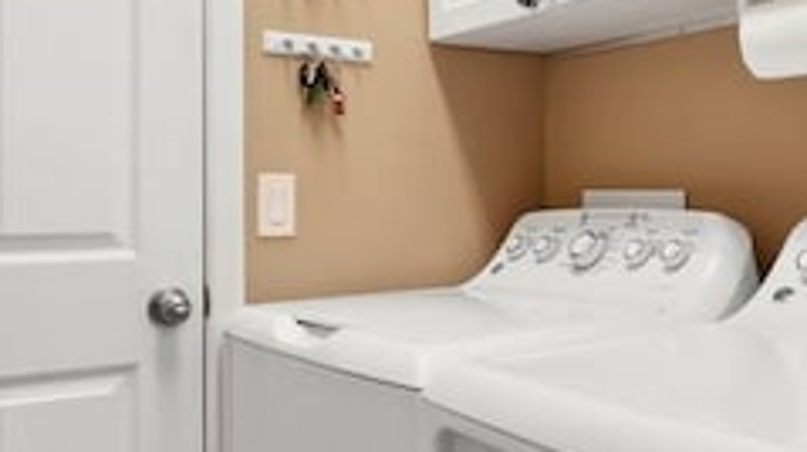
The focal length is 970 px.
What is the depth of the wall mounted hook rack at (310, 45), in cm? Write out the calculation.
Edges: (261, 43), (375, 52)
Real size ≈ 22.7 cm
Apparent size = √((375 − 261)² + (52 − 43)²) = 114 px
Distance = focal length × real size / apparent size = 970 × 22.7 / 114 = 193.1 cm
